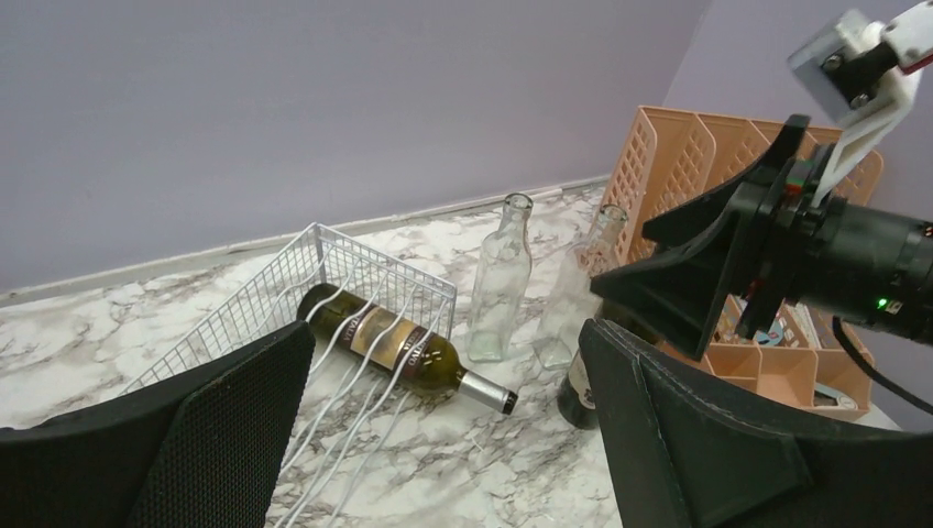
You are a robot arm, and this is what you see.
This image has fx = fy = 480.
Suppose someone nudged the label located at [368, 325] closer to the gripper. In the camera's view, would it shift left or right? Answer: Right.
If the gripper moved a little to the right in this view, would it get closer to the label located at [368, 325]? Answer: No.
